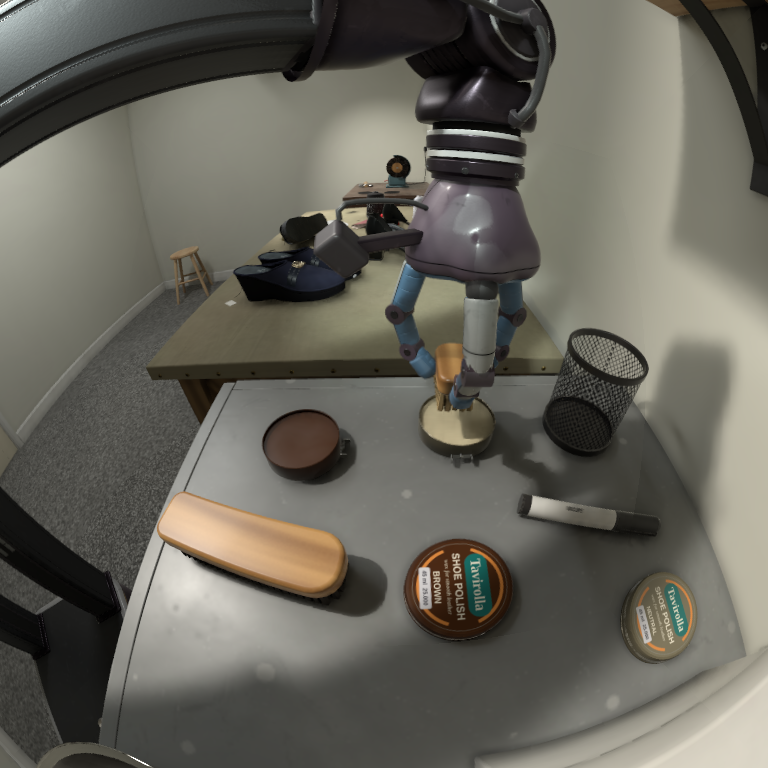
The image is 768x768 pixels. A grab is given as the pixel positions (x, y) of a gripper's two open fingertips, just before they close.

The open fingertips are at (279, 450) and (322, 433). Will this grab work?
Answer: No

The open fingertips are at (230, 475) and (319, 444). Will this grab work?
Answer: No

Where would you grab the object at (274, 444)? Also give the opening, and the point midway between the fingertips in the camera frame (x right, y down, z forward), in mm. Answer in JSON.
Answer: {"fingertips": [[261, 460], [350, 432]], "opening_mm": 90, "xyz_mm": [-73, 59, 304]}

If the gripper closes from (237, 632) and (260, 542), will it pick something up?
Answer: No

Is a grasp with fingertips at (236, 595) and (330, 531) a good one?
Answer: Yes

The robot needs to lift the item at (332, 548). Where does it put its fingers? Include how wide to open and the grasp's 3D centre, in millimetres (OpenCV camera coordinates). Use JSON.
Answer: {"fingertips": [[196, 578], [284, 518]], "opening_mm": 88, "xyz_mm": [-110, 126, 216]}

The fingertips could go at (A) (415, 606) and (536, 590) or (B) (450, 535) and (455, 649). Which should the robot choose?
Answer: B

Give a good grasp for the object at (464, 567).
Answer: [[405, 559], [513, 616]]

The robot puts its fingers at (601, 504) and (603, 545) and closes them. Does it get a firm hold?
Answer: Yes

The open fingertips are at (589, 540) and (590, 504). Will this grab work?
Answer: Yes

